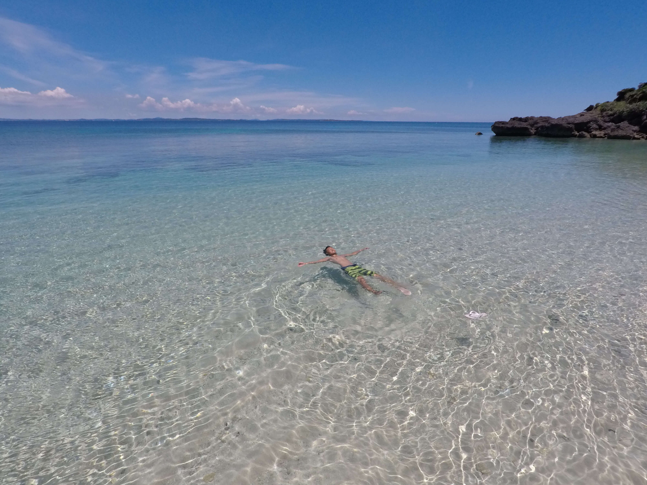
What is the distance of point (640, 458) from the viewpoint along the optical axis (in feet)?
14.6

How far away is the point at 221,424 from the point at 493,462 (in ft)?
12.7

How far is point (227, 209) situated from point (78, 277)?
7.10 meters

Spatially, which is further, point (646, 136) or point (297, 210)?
point (646, 136)

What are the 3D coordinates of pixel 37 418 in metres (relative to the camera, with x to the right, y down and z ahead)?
(-4.46, 2.74, 5.18)

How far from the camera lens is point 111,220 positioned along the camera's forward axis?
13.9 metres

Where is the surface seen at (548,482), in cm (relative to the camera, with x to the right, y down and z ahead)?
(286, 306, 424)

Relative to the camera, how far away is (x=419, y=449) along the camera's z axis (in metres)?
4.66

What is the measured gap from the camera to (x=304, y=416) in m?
5.18

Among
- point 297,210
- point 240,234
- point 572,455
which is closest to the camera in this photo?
point 572,455

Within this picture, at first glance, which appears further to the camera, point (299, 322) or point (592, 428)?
point (299, 322)

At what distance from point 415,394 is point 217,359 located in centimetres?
364

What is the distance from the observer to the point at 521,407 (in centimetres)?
525

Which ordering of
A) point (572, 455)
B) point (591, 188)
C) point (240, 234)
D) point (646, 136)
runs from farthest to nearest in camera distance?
point (646, 136) > point (591, 188) > point (240, 234) > point (572, 455)

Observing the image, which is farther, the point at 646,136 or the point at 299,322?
the point at 646,136

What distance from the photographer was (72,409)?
17.4 feet

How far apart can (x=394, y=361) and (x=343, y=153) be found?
37.5 m

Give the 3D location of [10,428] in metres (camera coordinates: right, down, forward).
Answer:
(-4.72, 2.81, 5.02)

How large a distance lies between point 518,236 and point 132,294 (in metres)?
12.7

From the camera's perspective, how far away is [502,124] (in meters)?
73.9

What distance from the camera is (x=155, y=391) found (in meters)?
5.64

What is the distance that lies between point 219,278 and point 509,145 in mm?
54352

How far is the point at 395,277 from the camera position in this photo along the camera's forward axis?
9203 mm
